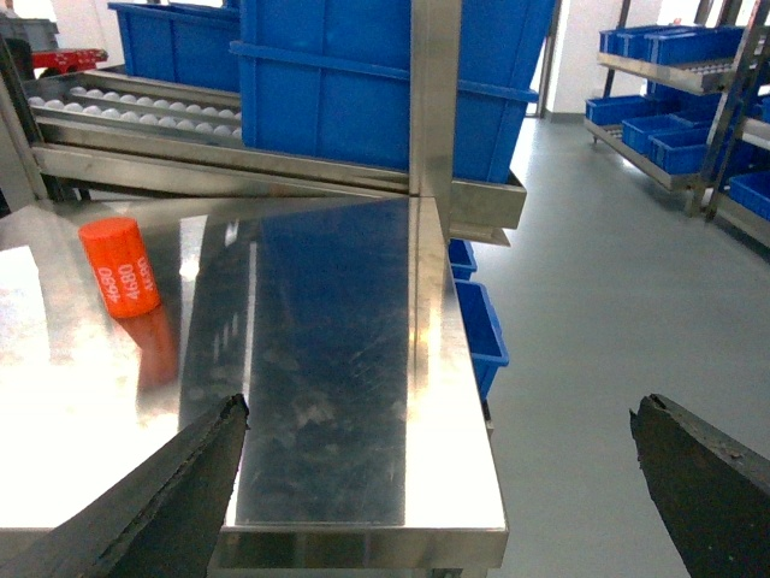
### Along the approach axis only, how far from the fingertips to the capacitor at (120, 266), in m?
0.302 metres

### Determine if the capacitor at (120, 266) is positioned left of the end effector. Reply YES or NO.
YES

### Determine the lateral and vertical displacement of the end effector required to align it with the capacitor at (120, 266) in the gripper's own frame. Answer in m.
left: 0.257 metres, then down: 0.118 metres

